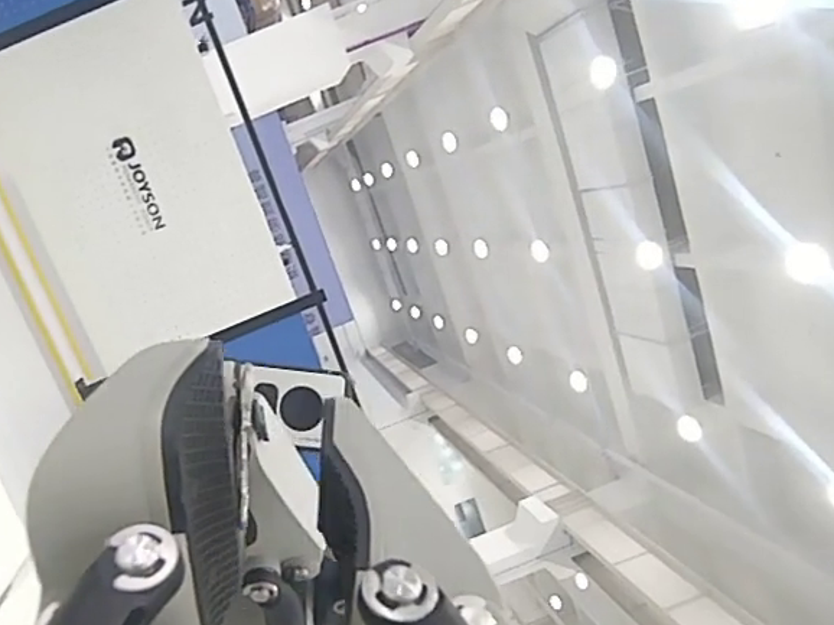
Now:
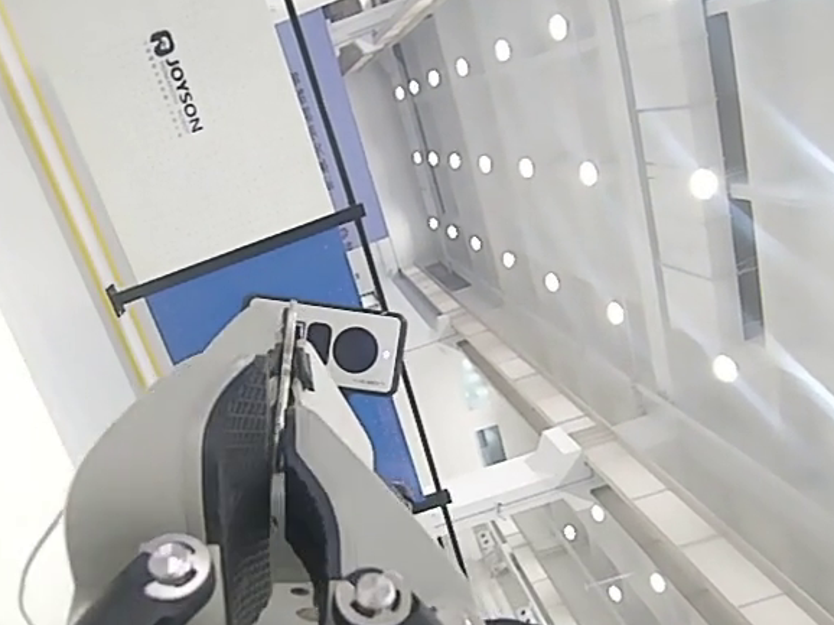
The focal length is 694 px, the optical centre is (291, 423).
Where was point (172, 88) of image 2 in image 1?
[134, 190]
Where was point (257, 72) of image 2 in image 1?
[216, 172]
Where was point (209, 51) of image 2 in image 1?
[170, 154]
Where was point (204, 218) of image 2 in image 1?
[171, 310]
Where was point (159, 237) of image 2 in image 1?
[125, 327]
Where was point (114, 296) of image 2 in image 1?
[82, 388]
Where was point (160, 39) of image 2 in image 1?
[122, 145]
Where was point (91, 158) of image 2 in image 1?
[59, 257]
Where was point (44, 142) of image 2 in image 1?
[12, 244]
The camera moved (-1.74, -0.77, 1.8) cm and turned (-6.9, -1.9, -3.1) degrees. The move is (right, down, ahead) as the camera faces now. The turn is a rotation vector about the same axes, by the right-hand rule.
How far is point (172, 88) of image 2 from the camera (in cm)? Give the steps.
Same point in image 1: (134, 190)
Lens distortion: small
With the camera's turn undone = (134, 190) rotated by (6.9, 1.9, 3.1) degrees = (166, 87)
Parallax in x = 166 − 172 = -6 px, too small to triangulate
Depth ≈ 273.1 cm
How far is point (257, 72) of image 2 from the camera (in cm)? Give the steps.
Same point in image 1: (216, 172)
Lens distortion: small
With the camera's turn undone = (216, 172) rotated by (6.9, 1.9, 3.1) degrees = (253, 70)
Parallax in x = 253 − 257 = -4 px, too small to triangulate
Depth ≈ 270.6 cm
